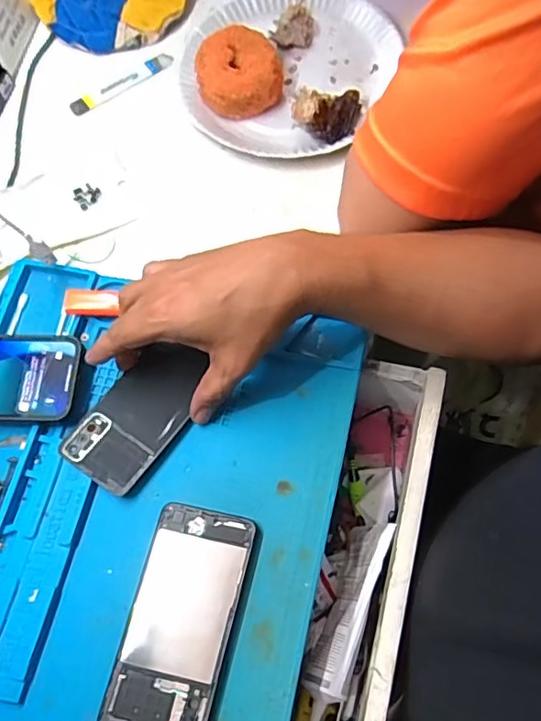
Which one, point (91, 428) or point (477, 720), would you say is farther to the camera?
point (91, 428)

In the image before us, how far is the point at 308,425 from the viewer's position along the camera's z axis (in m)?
0.429

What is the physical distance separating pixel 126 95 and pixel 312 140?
20.8 cm

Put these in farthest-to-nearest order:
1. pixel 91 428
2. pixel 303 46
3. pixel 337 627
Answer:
pixel 303 46 → pixel 91 428 → pixel 337 627

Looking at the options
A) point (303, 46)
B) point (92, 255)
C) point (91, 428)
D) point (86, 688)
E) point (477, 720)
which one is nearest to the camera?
point (477, 720)

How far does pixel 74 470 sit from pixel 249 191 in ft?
0.974

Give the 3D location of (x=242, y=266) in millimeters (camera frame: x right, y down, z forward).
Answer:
(-17, -59, 377)

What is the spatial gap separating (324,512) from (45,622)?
21.8cm

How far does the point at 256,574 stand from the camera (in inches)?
14.93

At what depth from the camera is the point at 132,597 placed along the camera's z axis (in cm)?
37.9

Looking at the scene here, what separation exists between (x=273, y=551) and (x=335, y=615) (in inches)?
3.71

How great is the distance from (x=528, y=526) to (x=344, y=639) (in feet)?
0.601

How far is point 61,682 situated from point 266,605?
0.154 meters

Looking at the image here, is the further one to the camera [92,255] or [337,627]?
[92,255]

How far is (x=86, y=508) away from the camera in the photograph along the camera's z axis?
414 mm

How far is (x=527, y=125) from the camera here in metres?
0.351

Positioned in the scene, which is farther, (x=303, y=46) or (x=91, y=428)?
(x=303, y=46)

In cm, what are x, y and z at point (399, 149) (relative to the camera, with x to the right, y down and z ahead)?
(8.8, -13.8, 38.6)

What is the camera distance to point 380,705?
0.351 m

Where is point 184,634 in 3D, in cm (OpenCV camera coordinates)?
(-6.0, 19.3, 36.0)

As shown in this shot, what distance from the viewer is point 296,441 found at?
0.425 metres

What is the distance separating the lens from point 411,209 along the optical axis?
404mm

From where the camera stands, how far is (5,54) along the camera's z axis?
2.070ft
